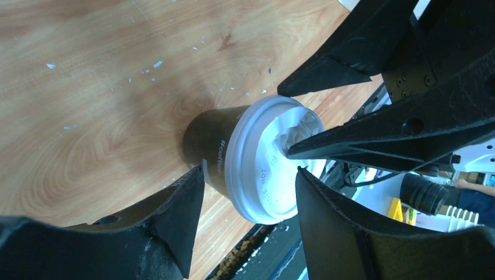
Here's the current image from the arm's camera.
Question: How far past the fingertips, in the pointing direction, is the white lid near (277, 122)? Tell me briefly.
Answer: Looks like 27 mm.

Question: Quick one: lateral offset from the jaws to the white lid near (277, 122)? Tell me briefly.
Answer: Probably 17 mm right.

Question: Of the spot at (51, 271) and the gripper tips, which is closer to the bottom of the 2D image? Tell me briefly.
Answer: The spot at (51, 271) is nearer the bottom of the 2D image than the gripper tips.

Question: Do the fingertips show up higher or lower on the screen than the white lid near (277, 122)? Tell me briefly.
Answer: In the camera image, the fingertips appear lower than the white lid near (277, 122).

